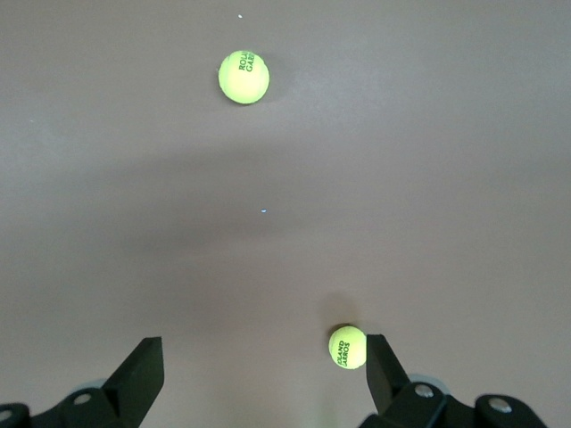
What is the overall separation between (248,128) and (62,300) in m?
0.428

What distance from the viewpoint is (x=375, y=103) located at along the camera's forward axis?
52.0cm

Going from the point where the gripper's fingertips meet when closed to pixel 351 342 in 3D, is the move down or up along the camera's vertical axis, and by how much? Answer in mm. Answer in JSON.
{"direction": "down", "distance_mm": 149}

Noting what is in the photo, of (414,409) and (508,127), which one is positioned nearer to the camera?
(414,409)

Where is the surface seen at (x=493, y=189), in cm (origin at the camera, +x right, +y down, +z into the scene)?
(33.9, -4.3, 56.4)

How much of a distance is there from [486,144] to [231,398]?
24.89 inches

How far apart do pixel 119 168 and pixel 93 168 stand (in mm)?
39

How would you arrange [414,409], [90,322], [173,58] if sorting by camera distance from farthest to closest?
[90,322]
[173,58]
[414,409]

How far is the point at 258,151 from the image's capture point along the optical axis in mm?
530

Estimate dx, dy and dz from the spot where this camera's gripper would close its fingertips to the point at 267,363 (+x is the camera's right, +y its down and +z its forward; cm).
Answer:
(-2.7, 21.2, 46.8)

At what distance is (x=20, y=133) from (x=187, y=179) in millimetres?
252

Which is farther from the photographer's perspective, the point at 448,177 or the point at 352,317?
the point at 352,317

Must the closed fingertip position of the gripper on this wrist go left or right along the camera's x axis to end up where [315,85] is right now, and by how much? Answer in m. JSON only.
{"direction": "right", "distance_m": 0.052}

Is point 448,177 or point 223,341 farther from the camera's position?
point 223,341

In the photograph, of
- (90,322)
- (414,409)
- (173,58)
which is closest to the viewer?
(414,409)

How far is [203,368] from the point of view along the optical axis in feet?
2.060

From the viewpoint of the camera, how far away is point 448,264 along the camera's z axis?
23.45 inches

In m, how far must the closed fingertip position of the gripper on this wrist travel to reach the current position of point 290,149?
0.402

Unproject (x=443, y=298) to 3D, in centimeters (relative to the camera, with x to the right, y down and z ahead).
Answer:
(27.9, 14.8, 61.3)

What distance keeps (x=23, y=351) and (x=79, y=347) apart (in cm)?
9.6

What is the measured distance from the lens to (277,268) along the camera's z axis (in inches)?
22.93

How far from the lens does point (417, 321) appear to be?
62.3 cm

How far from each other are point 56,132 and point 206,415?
0.560m

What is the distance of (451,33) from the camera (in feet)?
1.637

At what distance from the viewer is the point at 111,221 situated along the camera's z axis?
1.798ft

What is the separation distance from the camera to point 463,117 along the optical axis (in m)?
0.531

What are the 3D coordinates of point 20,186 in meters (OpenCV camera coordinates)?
(-0.412, -0.044, 0.526)
